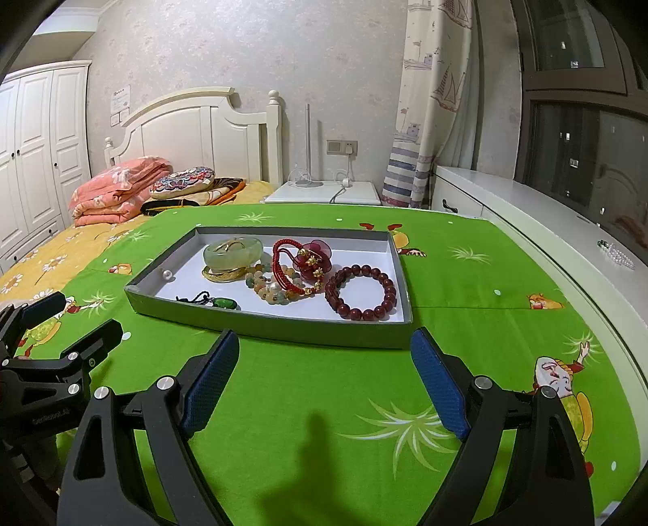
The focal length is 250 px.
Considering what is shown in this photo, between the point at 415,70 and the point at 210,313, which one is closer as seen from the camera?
the point at 210,313

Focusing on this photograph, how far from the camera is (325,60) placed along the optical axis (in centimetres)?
103.5

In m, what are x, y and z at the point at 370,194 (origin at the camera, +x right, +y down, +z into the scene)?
(0.213, -0.349, 1.150)

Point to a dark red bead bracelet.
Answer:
(362,292)

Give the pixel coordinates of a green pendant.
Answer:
[221,302]

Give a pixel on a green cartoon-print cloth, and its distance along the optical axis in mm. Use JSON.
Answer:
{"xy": [324, 404], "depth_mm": 155}

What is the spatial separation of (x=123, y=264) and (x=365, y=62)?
144.2 cm

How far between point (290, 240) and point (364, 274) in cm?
9.1

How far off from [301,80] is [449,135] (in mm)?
888

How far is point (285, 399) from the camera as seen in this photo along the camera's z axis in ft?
0.517

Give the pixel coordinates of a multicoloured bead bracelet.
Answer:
[265, 289]

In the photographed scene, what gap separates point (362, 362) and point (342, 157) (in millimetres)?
1341

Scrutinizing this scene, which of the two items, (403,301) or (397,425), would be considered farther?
(403,301)

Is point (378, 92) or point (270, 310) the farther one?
point (378, 92)

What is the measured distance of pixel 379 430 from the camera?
13.6 centimetres

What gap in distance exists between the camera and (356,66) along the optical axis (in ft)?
3.412

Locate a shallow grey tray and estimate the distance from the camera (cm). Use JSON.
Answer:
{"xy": [258, 331], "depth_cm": 19.9}

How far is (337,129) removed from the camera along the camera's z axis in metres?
1.246

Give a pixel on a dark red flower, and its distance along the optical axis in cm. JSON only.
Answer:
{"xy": [314, 257], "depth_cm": 26.5}

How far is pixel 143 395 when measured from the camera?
5.8 cm

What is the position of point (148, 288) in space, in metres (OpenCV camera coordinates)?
(-0.212, 0.025, 0.244)

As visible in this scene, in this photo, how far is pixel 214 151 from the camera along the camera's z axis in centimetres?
131.6

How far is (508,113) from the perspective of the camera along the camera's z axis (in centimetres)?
66.7
